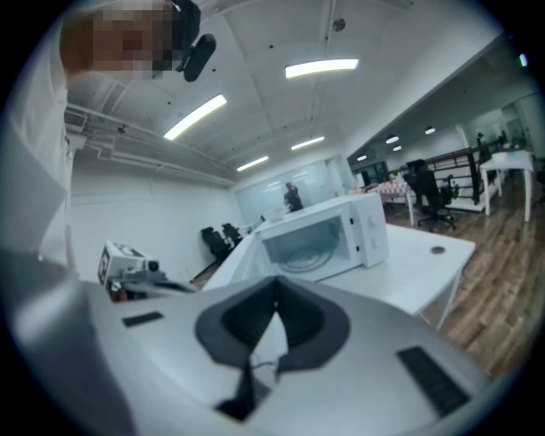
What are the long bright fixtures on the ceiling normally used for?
They are used to light up the room.
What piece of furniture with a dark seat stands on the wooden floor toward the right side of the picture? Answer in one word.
Chair
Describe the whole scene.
A gripper reaches toward a white microwave on a white table in a large, bright room with white walls and a wood-look floor. A person in a pale top is close by on the left, and another person in dark clothes is in the background. Black chairs and other tables are spread around the room under long ceiling lights.
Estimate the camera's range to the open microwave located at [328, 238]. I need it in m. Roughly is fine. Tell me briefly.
About 0.6 metres from the camera.
